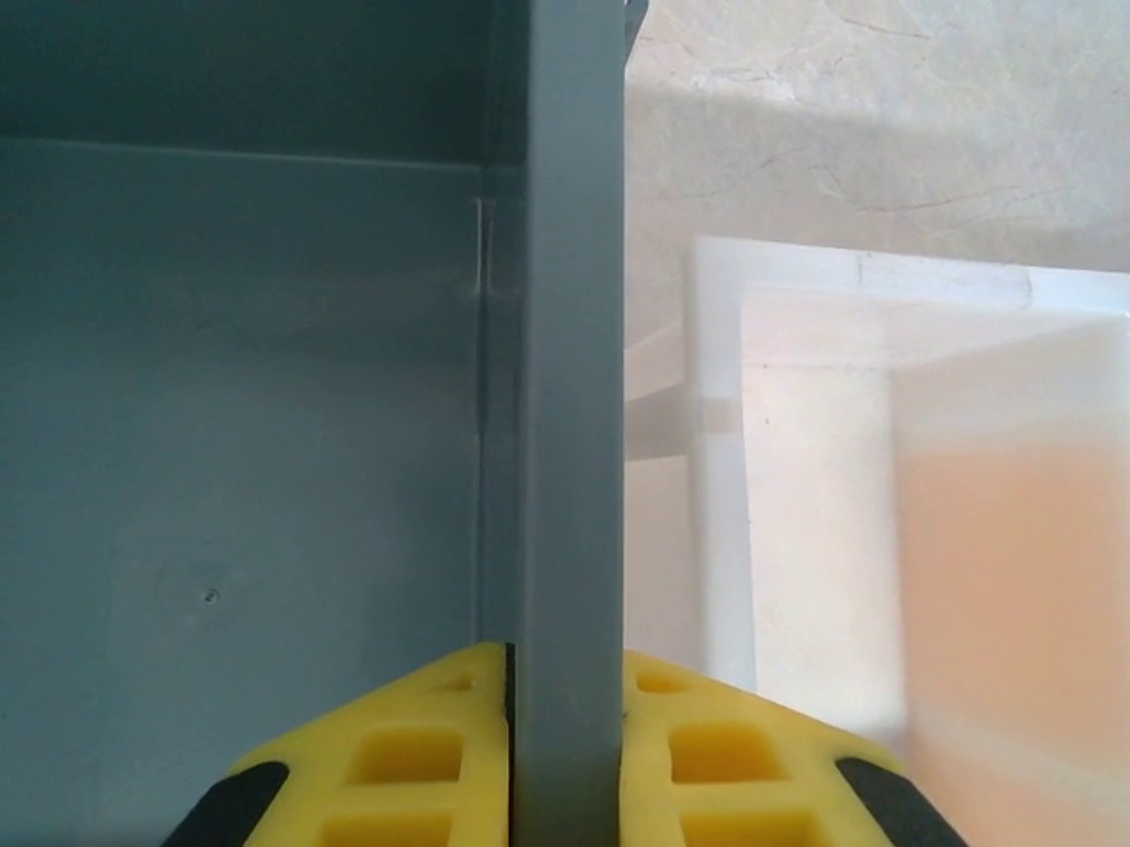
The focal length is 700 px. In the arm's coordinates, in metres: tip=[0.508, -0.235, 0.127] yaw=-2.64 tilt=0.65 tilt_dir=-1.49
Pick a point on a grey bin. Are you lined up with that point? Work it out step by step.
Grey bin: pixel (230, 442)
Going straight down, the gripper lands at: (458, 609)
Error right in the image ≈ -0.056 m
Error up in the image ≈ 0.041 m
Image right, in the arm's axes = (cos(yaw), sin(yaw)) = (cos(-2.64), sin(-2.64)) = (-0.877, -0.481)
Image up, in the arm's axes = (-sin(yaw), cos(yaw)) = (0.481, -0.877)
Move = error right × image right + error up × image up = -0.056 × (-0.877, -0.481) + 0.041 × (0.481, -0.877) = (0.069, -0.009) m
Target = tip + move = (0.508, -0.235) + (0.069, -0.009) = (0.577, -0.244) m
Distance to move = √(0.069² + (-0.009)²) = 0.070 m
Lined up (within 0.02 m)? 0.070 ≥ 0.02, so no
